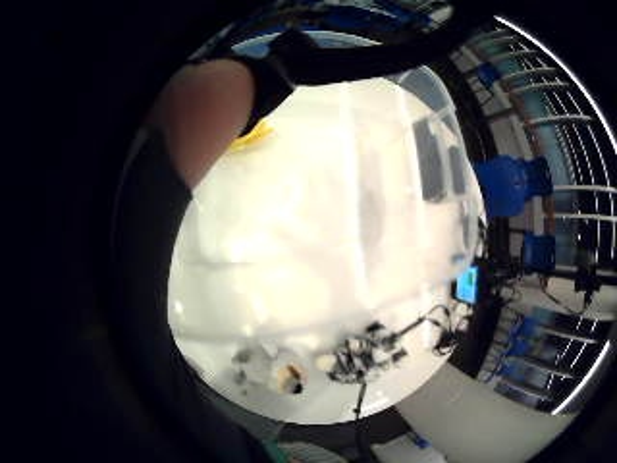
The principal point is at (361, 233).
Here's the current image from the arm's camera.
Check whether the distance from the camera to point <444, 350> exceeds 70 centimetres. True or false?
false
Tell me how far it is between point <444, 350> and point <421, 365>.
~9.6 centimetres
Estimate the camera's range to point <421, 365>.
~34.5 centimetres
